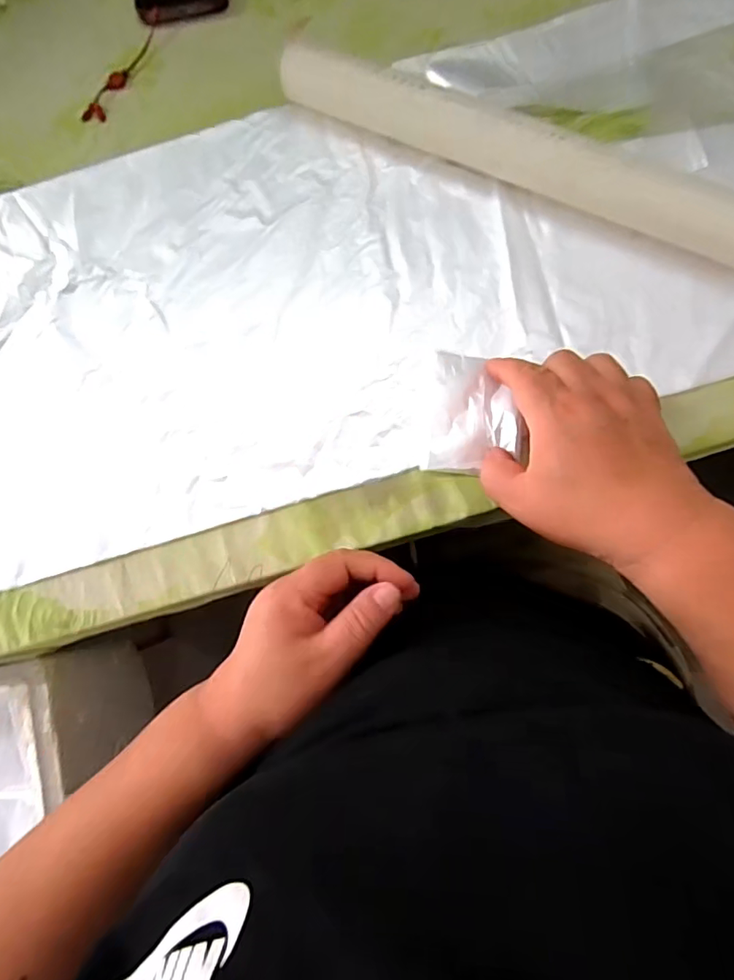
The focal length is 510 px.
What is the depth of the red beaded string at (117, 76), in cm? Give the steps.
Opposite edges: (153, 29), (87, 123)
Actual size ≈ 9.4 cm
Size in pixels = √((153 − 87)² + (123 − 29)²) = 115 px
Depth = focal length × actual size / size in pixels = 510 × 9.4 / 115 = 41.7 cm
